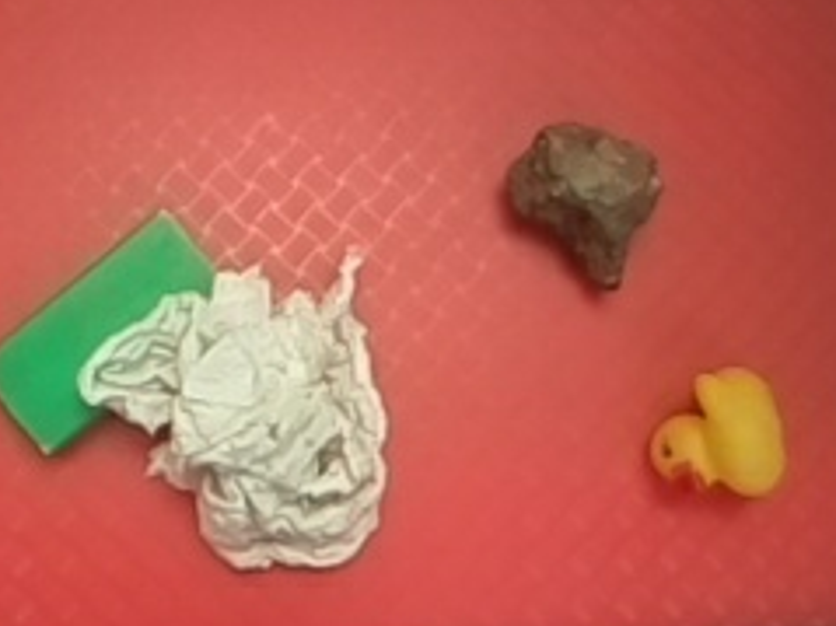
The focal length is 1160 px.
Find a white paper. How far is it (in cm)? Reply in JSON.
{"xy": [250, 417], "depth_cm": 26.4}
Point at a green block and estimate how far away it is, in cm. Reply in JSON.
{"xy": [89, 333], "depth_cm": 27.8}
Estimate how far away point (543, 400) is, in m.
0.297
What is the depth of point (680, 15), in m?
0.306
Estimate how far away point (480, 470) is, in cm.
29.5
